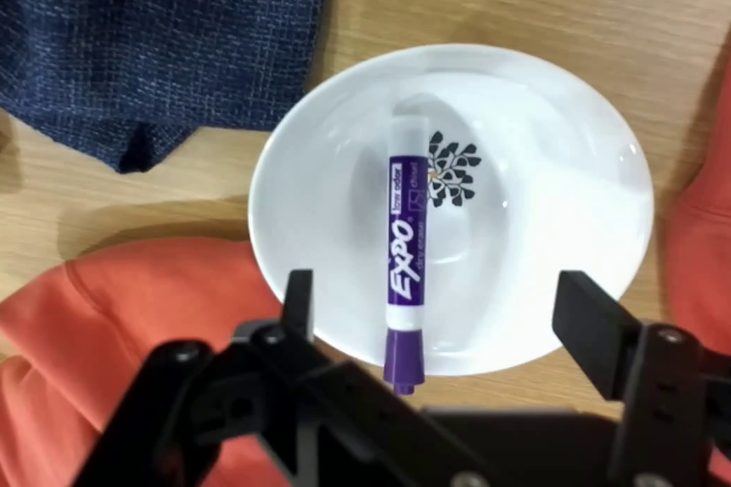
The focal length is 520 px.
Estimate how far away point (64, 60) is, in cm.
20.6
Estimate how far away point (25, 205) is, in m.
0.29
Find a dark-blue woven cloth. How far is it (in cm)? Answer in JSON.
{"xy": [123, 63], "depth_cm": 21.2}
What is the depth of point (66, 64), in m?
0.21
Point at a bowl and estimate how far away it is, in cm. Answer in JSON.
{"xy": [541, 207], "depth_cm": 22.3}
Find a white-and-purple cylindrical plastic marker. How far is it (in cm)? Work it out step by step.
Position in the image: (409, 128)
Opposite edges: (388, 254), (425, 255)
Size in the image = √((425 − 388)² + (255 − 254)²) = 37 px
Real size ≈ 1.6 cm
Depth = focal length × real size ÷ size in the image = 520 × 1.6 ÷ 37 = 22.5 cm
